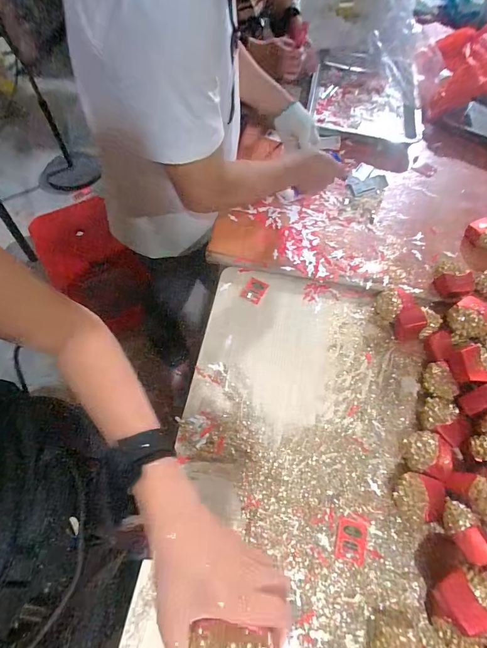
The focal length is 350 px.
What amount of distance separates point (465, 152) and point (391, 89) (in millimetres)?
342

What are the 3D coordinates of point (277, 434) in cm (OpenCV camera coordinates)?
(5.9, 19.6, 62.3)

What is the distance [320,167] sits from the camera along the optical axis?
708 millimetres

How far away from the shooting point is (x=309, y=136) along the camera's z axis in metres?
0.934

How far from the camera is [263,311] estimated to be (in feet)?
2.419

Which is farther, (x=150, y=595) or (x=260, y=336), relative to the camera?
(x=260, y=336)

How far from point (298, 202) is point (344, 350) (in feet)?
1.292

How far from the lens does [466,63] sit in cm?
105.5

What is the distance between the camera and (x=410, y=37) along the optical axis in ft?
3.695

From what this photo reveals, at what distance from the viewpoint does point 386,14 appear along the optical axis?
109.7 cm

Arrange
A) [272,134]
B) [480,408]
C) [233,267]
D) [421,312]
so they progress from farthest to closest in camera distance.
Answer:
[272,134]
[233,267]
[421,312]
[480,408]

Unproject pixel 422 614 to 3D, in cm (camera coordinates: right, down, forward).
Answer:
(25.9, 42.2, 51.0)

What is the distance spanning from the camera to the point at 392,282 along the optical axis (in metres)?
0.775

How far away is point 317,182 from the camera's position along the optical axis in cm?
75.9

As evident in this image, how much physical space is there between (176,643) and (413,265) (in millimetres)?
790

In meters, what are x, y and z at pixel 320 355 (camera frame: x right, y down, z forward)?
(0.153, 0.062, 0.698)

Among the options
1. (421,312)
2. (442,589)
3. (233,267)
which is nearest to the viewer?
(442,589)

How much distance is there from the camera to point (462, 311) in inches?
26.67

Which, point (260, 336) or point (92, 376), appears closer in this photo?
point (92, 376)

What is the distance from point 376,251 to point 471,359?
12.16 inches

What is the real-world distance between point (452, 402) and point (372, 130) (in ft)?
3.177

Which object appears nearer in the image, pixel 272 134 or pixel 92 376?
pixel 92 376

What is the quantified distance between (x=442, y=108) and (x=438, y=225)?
1.805ft
